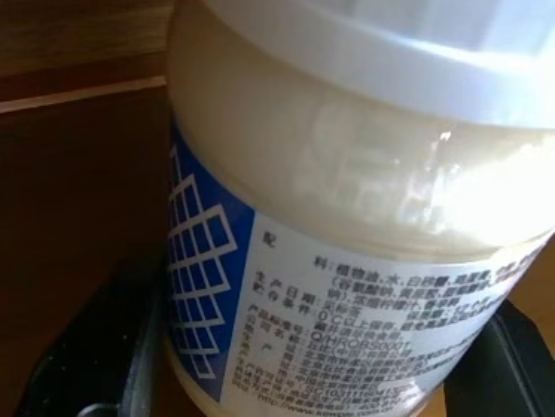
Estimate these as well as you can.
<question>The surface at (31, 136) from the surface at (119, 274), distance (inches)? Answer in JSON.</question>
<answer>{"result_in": 3.3}</answer>
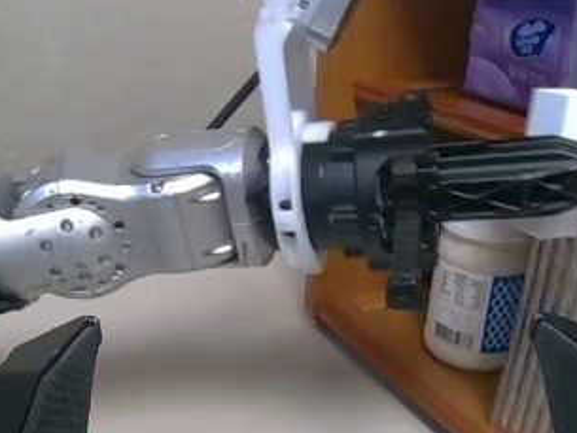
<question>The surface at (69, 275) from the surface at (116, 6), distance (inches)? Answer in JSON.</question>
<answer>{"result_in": 26.4}</answer>
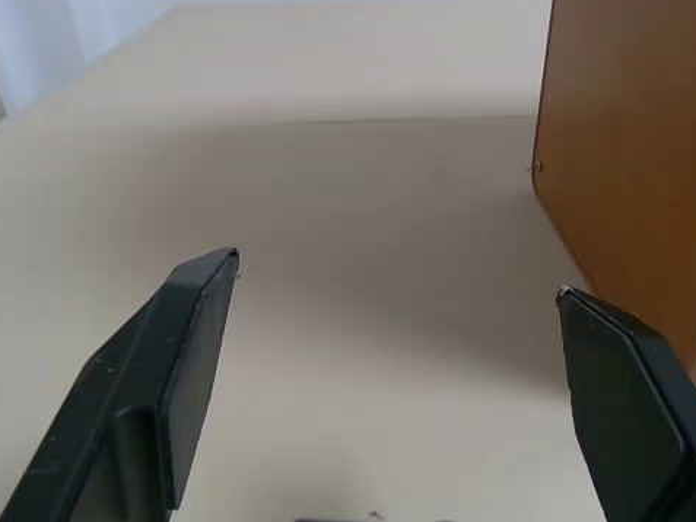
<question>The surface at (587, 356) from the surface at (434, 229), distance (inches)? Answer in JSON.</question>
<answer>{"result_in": 6.8}</answer>
